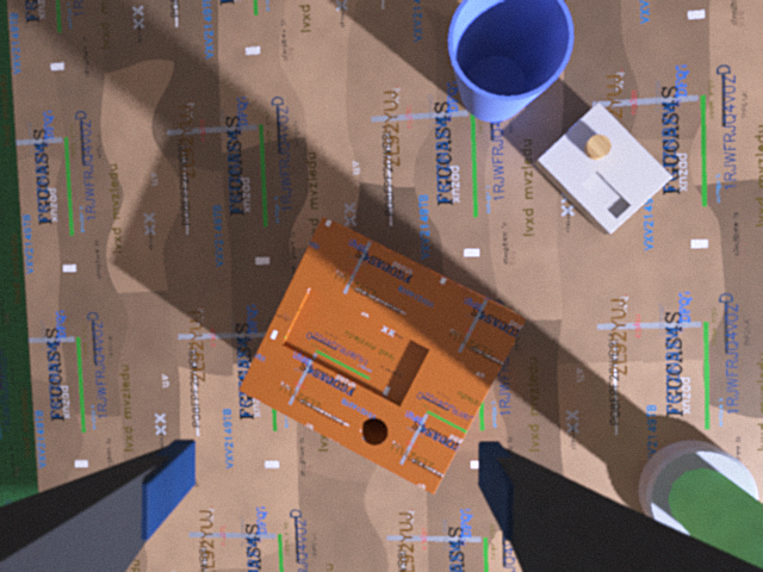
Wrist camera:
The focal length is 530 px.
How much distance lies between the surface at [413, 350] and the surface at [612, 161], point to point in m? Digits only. 0.23
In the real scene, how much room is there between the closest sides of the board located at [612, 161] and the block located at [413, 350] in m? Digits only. 0.10
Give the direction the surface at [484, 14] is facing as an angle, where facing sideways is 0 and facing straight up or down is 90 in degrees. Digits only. 7
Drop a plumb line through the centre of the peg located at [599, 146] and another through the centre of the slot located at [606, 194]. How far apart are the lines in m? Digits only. 0.04
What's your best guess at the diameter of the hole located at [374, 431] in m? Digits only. 0.02
